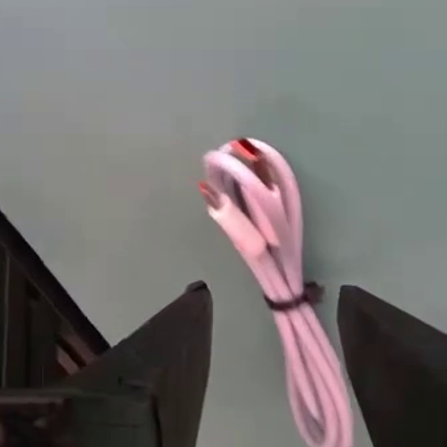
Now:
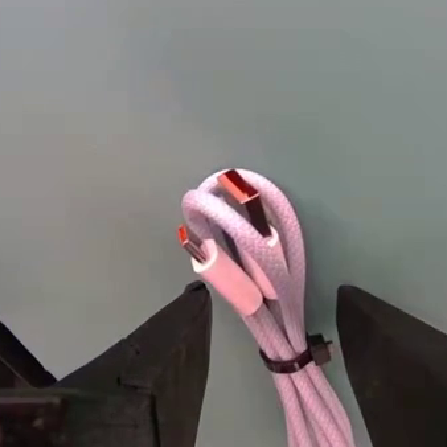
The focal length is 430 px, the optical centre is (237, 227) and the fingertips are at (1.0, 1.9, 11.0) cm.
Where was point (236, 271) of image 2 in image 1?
[244, 221]
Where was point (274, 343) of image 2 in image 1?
[275, 284]
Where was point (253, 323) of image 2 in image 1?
[257, 265]
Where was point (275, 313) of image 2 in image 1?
[276, 258]
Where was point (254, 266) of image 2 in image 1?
[259, 213]
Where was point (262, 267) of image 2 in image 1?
[266, 213]
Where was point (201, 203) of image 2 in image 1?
[218, 159]
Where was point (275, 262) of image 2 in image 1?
[277, 210]
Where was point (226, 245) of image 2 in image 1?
[237, 199]
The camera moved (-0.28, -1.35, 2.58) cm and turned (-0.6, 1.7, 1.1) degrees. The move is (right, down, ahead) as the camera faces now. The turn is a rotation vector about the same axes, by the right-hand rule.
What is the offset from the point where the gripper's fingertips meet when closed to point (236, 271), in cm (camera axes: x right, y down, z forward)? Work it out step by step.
Same point in image 1: (244, 221)
Lens distortion: small
With the camera's turn undone = (244, 221) rotated by (0.6, -1.7, -1.1) degrees = (231, 216)
Parallax in y = 216 - 271 = -55 px
Pixels from centre = 216 - 227 = -11 px
Depth = (focal length * move down - pixels from centre * move ahead) / parallax = (430 * (-1.35) - (-11) * 2.58) / (-55) = (-580.5 - (-28.38)) / (-55) = -552.12 / (-55) = 10.0 cm
Right of the camera = (x - centre x) * depth / focal length = (236 - 237) * 10.0 / 430 = 0.0 cm
Down from the camera = (y - centre y) * depth / focal length = (271 - 227) * 10.0 / 430 = 1.0 cm
Offset = (right, down, depth) - fingertips = (0.0, 1.0, 10.0) - (1.0, 1.9, 11.0) = (-1.0, -0.9, -1.0) cm
If I closed now, would that point be between the fingertips? maybe
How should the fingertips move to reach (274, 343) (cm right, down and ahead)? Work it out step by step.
Same point in image 1: (275, 284)
Lens distortion: small
With the camera's turn undone = (275, 284) rotated by (0.6, -1.7, -1.1) degrees = (263, 279)
Parallax in y = 279 - 343 = -64 px
Pixels from centre = 279 - 227 = 52 px
Depth = (focal length * move down - pixels from centre * move ahead) / parallax = (430 * (-1.35) - 52 * 2.58) / (-64) = (-580.5 - 134.16) / (-64) = -714.66 / (-64) = 11.2 cm
Right of the camera = (x - centre x) * depth / focal length = (274 - 237) * 11.2 / 430 = 1.0 cm
Down from the camera = (y - centre y) * depth / focal length = (343 - 227) * 11.2 / 430 = 3.0 cm
Offset = (right, down, depth) - fingertips = (1.0, 3.0, 11.2) - (1.0, 1.9, 11.0) = (0.0, 1.1, 0.2) cm
If I closed now, would that point be between the fingertips? maybe
